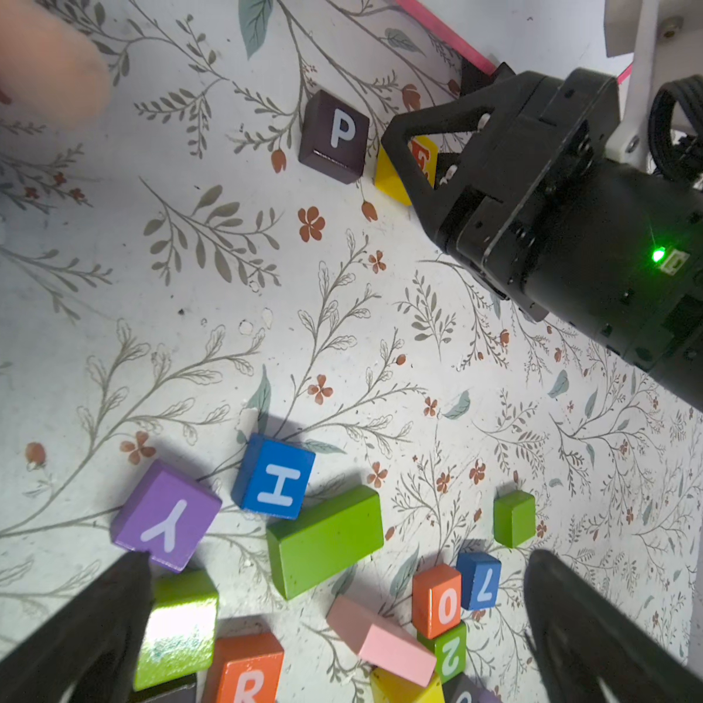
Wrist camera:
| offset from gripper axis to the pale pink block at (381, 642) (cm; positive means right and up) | [+1.6, -11.9] |
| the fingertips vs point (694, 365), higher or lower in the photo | lower |
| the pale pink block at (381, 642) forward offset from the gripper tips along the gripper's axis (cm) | 4.8 |
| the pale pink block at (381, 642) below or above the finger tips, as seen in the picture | below |
